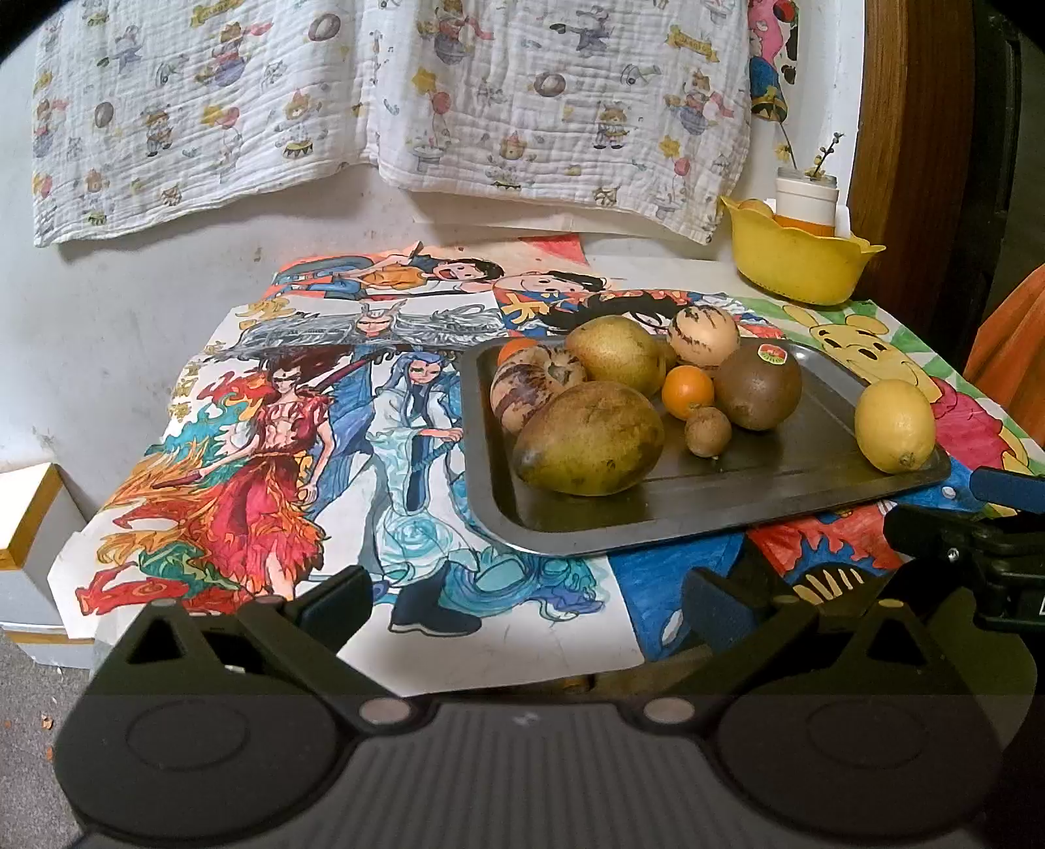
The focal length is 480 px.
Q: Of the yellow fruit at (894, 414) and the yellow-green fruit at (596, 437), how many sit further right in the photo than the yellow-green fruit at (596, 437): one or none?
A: one
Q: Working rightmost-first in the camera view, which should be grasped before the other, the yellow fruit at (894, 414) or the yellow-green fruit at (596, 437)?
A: the yellow fruit
